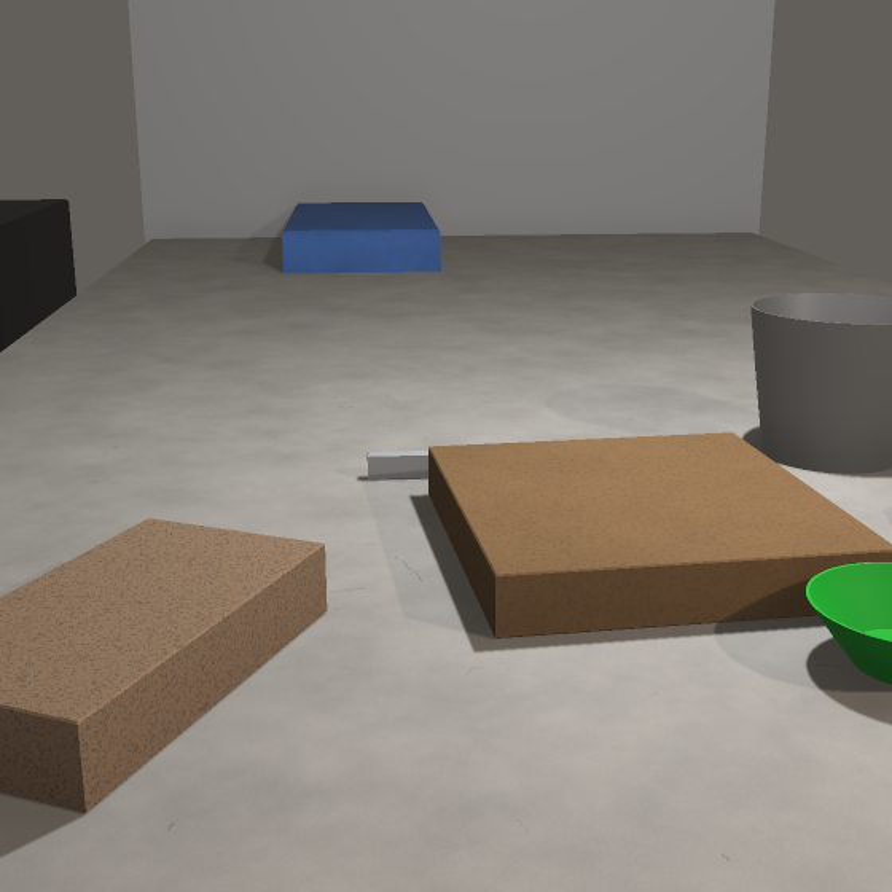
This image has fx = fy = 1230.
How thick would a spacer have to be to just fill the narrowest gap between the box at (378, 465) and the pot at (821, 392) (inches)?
8.0
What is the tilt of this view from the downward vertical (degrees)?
74
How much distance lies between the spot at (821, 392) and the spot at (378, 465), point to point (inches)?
10.7
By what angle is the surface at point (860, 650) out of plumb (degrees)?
37
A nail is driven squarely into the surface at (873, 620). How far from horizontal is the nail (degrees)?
38
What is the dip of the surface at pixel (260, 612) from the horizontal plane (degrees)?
90
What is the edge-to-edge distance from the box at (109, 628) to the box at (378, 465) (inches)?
7.3
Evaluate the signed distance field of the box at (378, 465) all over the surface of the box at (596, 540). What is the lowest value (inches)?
1.2
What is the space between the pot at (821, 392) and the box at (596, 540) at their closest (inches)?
1.8
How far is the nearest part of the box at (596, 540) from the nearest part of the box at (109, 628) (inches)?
2.8
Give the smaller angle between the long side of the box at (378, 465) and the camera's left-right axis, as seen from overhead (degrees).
5
